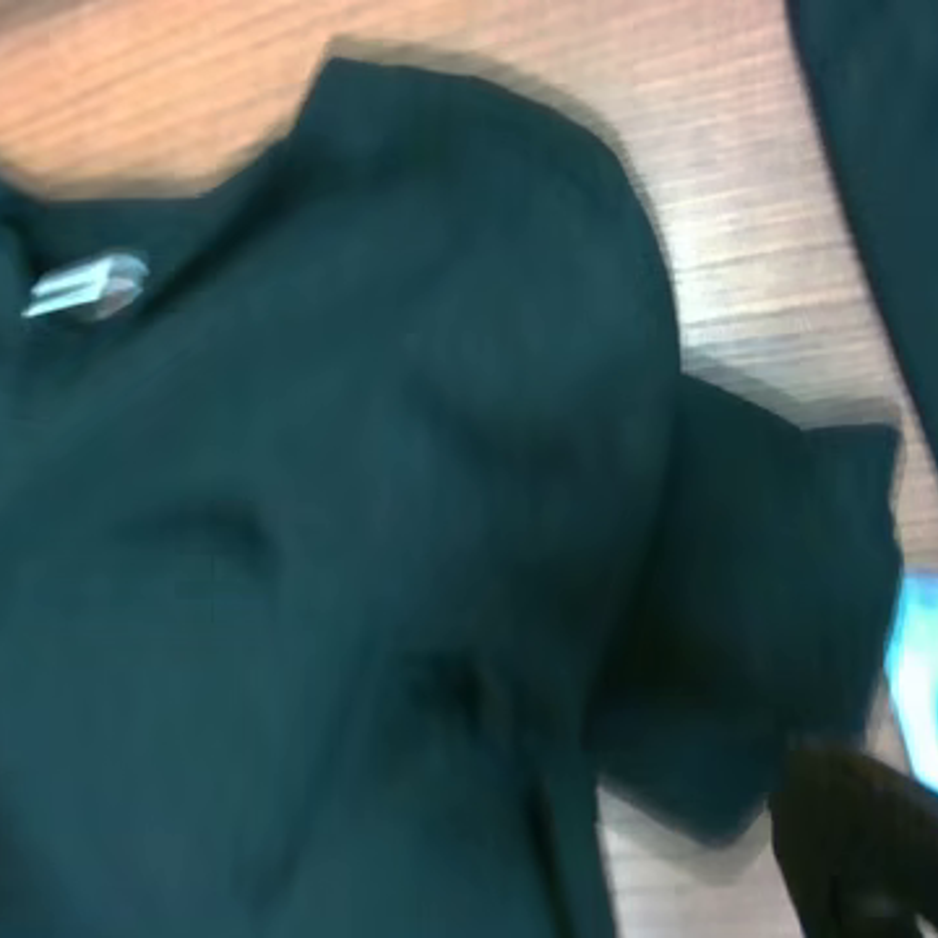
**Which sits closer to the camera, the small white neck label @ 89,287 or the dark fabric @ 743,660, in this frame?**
dark fabric

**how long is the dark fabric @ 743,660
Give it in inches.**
4.7

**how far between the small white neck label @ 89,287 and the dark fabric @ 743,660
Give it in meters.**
0.243

